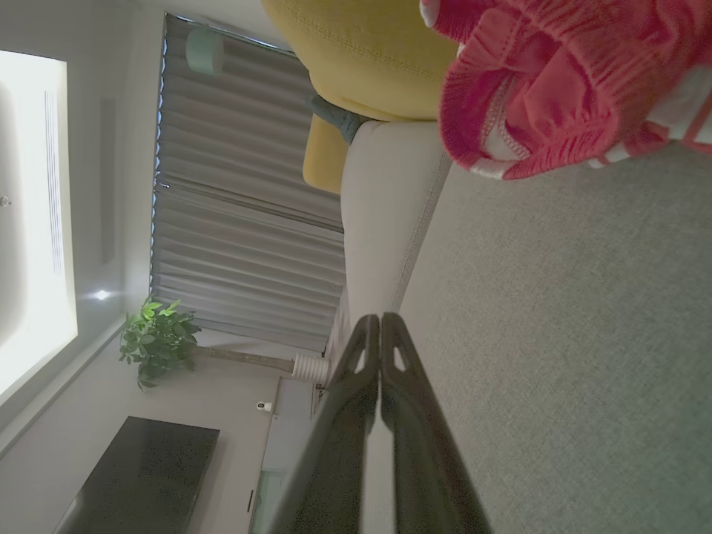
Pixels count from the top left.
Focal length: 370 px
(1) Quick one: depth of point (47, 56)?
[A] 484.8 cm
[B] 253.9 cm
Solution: B
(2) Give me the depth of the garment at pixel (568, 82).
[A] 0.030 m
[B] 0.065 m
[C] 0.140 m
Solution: C
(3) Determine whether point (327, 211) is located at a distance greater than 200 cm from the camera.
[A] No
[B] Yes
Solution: B
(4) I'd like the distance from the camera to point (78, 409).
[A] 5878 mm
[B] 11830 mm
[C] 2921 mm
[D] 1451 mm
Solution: C
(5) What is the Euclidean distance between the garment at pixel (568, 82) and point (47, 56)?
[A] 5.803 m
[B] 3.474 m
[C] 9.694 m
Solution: B
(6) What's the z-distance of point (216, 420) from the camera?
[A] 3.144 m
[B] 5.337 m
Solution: A
